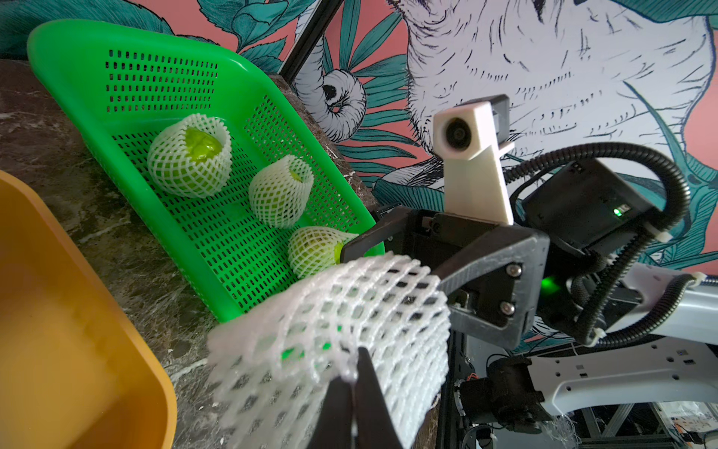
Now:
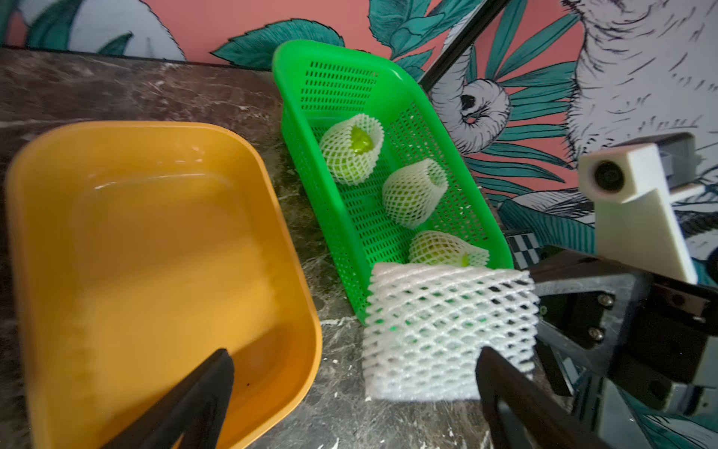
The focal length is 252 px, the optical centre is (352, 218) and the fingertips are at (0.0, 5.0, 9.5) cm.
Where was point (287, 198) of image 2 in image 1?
[110, 230]
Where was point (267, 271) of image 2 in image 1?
[88, 336]
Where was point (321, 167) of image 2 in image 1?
[135, 186]
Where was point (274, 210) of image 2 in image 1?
[68, 255]
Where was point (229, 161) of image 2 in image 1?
out of view
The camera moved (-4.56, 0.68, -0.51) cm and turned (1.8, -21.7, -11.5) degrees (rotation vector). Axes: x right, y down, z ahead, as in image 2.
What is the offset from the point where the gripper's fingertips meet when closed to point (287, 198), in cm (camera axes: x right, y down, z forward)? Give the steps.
Same point in image 1: (110, 230)
Lens distortion: small
Corrected for the turn = (110, 230) rotated by (-1.8, 21.7, 11.5) degrees = (250, 205)
Shift in x = 250 − 287 = -37 px
Pixels from centre = 250 − 352 = -102 px
Depth = (focal length × move right − pixels from centre × move ahead) ÷ shift = (252 × (-4.56) − (-102) × (-0.51)) ÷ (-37) = (-1149.12 − 52.02) ÷ (-37) = -1201.14 ÷ (-37) = 32.5 cm
Right of the camera ≈ -8.4 cm
Down from the camera ≈ -2.4 cm
From the fingertips = (right, down, depth) − fingertips = (-8.4, -2.4, 32.5) − (0.0, 5.0, 9.5) = (-8.4, -7.4, 23.0) cm
Between the fingers? no
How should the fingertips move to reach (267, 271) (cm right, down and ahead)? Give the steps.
Same point in image 1: (88, 336)
Lens distortion: small
Corrected for the turn = (88, 336) rotated by (-1.8, 21.7, 11.5) degrees = (222, 281)
Shift in x = 222 − 267 = -45 px
Pixels from centre = 222 − 352 = -130 px
Depth = (focal length × move right − pixels from centre × move ahead) ÷ shift = (252 × (-4.56) − (-130) × (-0.51)) ÷ (-45) = (-1149.12 − 66.3) ÷ (-45) = -1215.42 ÷ (-45) = 27.0 cm
Right of the camera ≈ -9.1 cm
Down from the camera ≈ 5.4 cm
From the fingertips = (right, down, depth) − fingertips = (-9.1, 5.4, 27.0) − (0.0, 5.0, 9.5) = (-9.1, 0.4, 17.5) cm
Between the fingers? no
